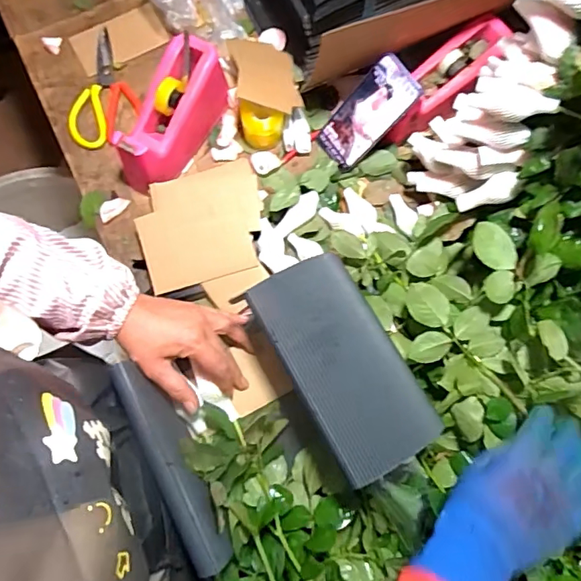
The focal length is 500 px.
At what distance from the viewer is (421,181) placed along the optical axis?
64.5 centimetres

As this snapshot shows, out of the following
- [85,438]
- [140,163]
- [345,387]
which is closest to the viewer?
[85,438]

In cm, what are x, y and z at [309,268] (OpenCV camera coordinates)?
(2.0, -2.3, 50.9)

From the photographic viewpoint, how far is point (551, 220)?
1.602ft

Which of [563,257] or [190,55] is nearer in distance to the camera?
[563,257]

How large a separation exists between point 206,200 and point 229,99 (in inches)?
6.88

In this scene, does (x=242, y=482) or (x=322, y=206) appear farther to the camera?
(x=322, y=206)

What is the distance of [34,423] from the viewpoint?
31.4 cm

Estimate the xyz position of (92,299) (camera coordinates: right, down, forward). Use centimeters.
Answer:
(-19.8, 0.8, 50.4)

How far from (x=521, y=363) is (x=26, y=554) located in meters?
0.503

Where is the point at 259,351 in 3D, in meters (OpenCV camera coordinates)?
(-0.037, 0.074, 0.616)

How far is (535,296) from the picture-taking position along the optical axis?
23.64 inches

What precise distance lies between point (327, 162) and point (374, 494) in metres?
0.444

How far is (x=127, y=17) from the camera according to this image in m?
0.799

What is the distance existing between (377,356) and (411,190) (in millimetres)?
328

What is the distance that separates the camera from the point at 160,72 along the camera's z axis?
691mm

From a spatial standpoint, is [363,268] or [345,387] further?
[363,268]

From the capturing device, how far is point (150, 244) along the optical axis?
2.230 ft

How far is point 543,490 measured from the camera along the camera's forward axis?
0.437m

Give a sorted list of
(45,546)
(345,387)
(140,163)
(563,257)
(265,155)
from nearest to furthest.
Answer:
(45,546), (345,387), (563,257), (140,163), (265,155)

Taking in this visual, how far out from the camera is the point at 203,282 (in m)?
0.672

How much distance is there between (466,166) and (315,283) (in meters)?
0.235

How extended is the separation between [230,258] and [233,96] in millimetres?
258
